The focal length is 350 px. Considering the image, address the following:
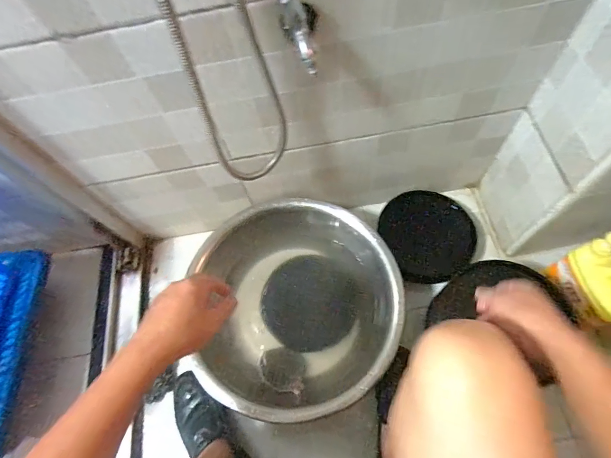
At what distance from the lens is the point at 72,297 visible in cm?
92.7

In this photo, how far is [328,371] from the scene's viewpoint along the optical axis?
763mm

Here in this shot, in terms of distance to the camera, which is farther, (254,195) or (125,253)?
(125,253)

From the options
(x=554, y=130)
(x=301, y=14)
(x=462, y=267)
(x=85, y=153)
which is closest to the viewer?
(x=301, y=14)

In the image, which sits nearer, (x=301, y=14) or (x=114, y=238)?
(x=301, y=14)

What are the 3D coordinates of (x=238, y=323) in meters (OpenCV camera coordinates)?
(-0.157, 0.220, 0.828)

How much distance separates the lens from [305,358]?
0.784 m

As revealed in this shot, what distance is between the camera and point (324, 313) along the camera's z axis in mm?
811

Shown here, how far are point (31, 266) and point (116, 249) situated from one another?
0.560ft

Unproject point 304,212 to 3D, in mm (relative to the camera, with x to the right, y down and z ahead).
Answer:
(-2, -38, 830)

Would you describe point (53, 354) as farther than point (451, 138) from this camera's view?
Yes

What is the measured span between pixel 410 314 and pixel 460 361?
0.492 metres

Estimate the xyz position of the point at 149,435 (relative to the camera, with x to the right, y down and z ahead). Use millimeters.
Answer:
(-347, 460, 787)

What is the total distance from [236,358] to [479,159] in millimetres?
733

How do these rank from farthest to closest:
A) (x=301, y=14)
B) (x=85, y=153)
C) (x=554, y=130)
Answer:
1. (x=85, y=153)
2. (x=554, y=130)
3. (x=301, y=14)

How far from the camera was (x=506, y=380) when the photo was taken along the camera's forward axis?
33.1cm

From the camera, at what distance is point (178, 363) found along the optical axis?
0.848 meters

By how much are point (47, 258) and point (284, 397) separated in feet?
2.073

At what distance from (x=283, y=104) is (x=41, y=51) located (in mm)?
400

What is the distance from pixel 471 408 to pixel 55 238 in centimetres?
93.6

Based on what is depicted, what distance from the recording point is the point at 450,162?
0.850 metres

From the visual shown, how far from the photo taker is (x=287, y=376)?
30.50 inches

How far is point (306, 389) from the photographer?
0.751m
